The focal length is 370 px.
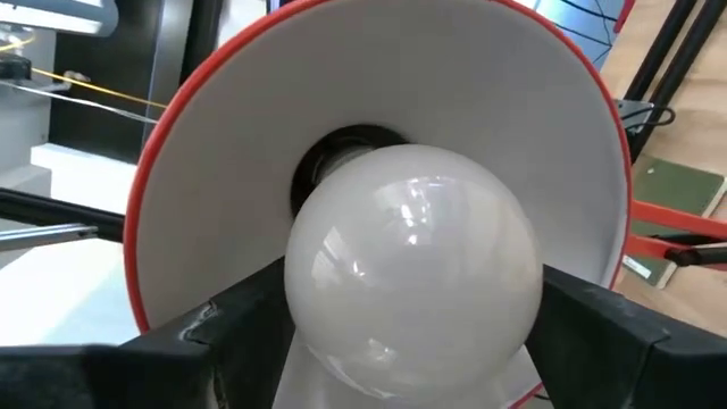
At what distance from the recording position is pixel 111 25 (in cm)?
180.1

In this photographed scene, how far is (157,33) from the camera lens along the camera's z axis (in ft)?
8.01

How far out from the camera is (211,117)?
8.9 cm

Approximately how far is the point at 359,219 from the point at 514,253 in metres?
0.03

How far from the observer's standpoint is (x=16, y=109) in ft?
7.41

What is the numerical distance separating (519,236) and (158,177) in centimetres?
8.4

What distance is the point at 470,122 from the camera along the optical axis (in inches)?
4.65

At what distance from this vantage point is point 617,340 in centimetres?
6.3

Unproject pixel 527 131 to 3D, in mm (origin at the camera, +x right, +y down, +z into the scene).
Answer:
(50, -23, 116)

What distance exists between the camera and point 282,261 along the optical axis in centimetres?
9.8

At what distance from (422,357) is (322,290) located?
0.079 ft

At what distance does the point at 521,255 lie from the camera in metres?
0.08

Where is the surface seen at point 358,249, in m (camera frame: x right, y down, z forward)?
(-0.002, 0.009, 0.075)

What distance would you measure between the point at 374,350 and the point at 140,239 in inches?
2.47

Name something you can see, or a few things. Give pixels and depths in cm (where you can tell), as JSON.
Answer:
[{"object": "red lamp shade", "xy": [375, 84]}, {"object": "lightbulb", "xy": [411, 267], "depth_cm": 7.3}, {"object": "dark socket", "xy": [341, 153]}]

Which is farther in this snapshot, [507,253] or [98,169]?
[98,169]

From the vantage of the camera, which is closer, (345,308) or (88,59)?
(345,308)

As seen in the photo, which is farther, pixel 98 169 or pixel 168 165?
pixel 98 169
